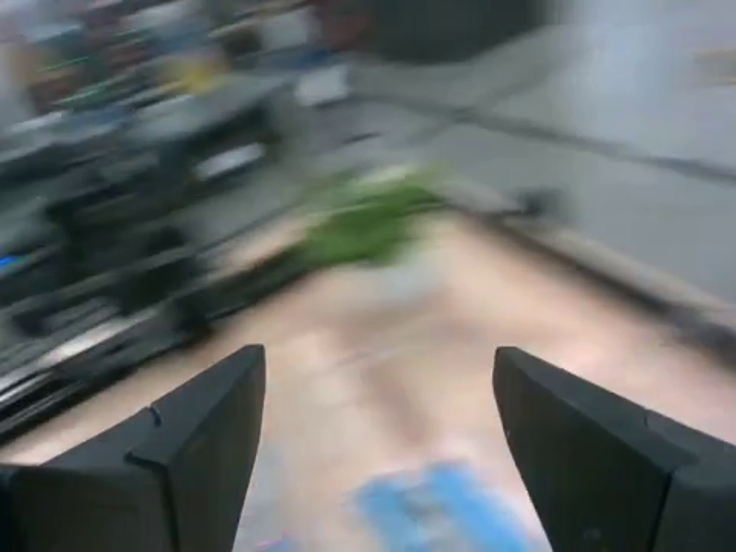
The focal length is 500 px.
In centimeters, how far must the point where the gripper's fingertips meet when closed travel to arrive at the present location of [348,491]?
31.5

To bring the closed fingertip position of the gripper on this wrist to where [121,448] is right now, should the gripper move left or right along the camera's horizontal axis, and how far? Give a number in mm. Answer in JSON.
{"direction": "left", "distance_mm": 34}

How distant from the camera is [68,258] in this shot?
16.19 inches

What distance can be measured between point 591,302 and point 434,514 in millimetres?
242

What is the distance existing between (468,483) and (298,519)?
13.3 cm

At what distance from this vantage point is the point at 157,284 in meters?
0.452

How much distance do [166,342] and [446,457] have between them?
39.5 cm

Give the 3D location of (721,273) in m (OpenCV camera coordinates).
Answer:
(1.038, -0.006, 1.532)

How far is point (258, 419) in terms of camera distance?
0.096m

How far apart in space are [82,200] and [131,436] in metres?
0.406

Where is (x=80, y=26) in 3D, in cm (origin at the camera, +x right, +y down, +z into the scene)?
(-162.0, -140.5, 268.5)

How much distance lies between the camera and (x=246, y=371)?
0.088m

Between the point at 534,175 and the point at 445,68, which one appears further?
the point at 445,68

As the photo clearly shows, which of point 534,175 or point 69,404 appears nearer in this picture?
point 69,404

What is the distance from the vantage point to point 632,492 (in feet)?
0.216

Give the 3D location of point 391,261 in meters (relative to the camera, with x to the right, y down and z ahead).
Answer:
(0.022, -0.014, 0.485)

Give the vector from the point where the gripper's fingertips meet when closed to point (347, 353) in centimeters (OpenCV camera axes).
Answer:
(-2.5, 6.1, 40.7)

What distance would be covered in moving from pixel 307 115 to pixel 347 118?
0.289 meters

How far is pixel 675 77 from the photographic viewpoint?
261.2 centimetres

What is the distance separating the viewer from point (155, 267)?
0.443m

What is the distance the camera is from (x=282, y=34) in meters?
3.178

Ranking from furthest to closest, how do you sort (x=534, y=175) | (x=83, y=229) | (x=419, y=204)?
1. (x=534, y=175)
2. (x=419, y=204)
3. (x=83, y=229)

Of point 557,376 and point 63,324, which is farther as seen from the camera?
point 63,324

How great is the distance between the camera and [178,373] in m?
0.582

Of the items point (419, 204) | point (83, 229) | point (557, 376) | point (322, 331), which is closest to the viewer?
point (557, 376)

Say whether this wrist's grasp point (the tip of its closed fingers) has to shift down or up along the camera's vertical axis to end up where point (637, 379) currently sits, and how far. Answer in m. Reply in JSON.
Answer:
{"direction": "down", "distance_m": 0.059}

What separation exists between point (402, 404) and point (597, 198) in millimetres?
1865
